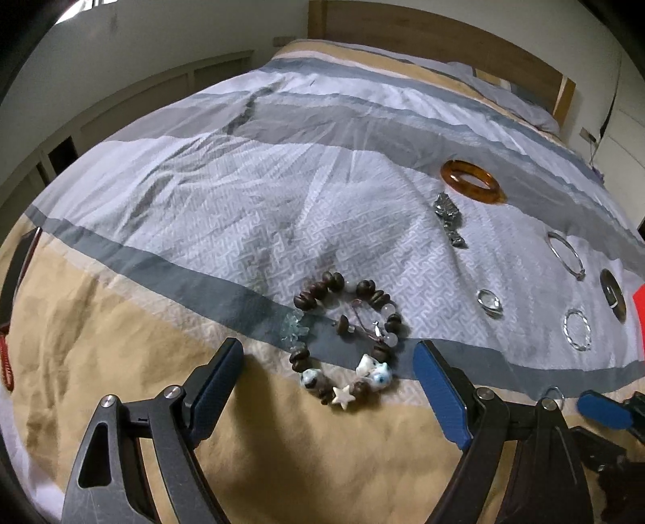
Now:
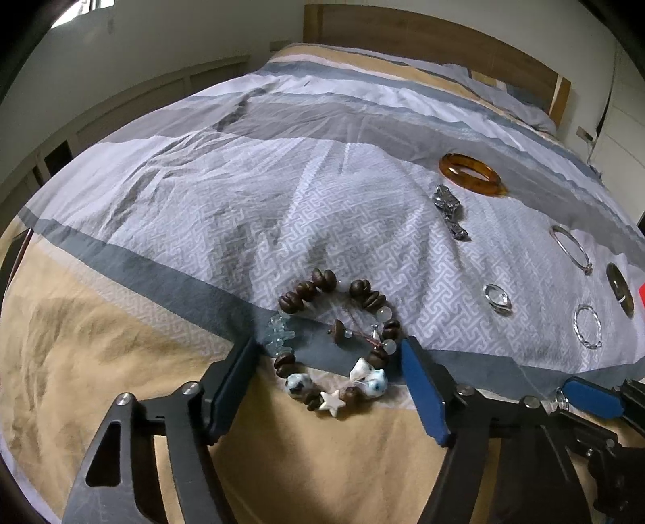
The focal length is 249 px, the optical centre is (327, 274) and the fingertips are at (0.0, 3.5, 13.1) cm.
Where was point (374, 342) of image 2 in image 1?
[375, 338]
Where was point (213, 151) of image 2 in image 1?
[224, 156]
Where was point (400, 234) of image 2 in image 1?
[402, 241]
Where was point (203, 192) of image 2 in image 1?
[220, 199]
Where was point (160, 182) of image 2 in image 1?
[175, 188]
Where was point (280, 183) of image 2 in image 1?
[291, 190]
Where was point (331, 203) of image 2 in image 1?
[340, 212]
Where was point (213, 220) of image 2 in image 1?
[232, 227]
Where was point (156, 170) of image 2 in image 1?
[170, 175]
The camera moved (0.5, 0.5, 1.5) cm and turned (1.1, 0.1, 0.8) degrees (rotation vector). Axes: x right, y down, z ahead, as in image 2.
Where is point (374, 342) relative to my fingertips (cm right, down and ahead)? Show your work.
In image 1: (375, 338)
Lens distortion: small
With the camera's turn undone = (375, 338) rotated by (-1.1, -0.1, -0.8) degrees = (376, 342)
Parallax in x = 376 - 374 = 2 px, too small to triangulate
Depth ≈ 10.3 cm
Right of the camera = (x - centre x) × depth / focal length = (374 - 327) × 10.3 / 249 = 1.9 cm
Down from the camera = (y - centre y) × depth / focal length = (342 - 274) × 10.3 / 249 = 2.8 cm
Offset = (right, down, depth) - fingertips = (1.9, 2.8, 10.3) - (0.0, 3.5, 13.1) = (1.9, -0.7, -2.8) cm
Between the fingers? maybe
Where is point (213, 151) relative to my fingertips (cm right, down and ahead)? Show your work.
In image 1: (224, 156)
Lens distortion: too large to triangulate
Depth ≈ 20.3 cm
Right of the camera ≈ -11.2 cm
Down from the camera ≈ -12.0 cm
Offset = (right, down, depth) - fingertips = (-11.2, -12.0, 20.3) - (0.0, 3.5, 13.1) = (-11.2, -15.5, 7.2) cm
Between the fingers? no
